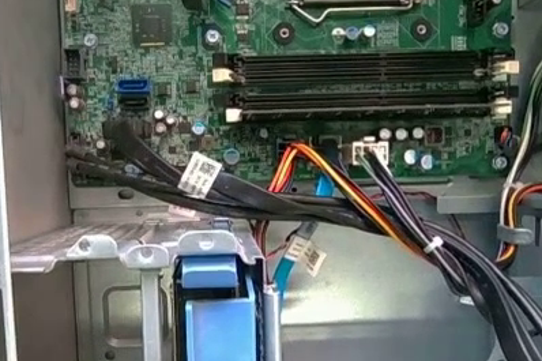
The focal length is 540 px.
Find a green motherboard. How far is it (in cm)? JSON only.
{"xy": [131, 30], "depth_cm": 29.0}
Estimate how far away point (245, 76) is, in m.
0.28
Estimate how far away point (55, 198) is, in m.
0.27
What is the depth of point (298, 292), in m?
0.32
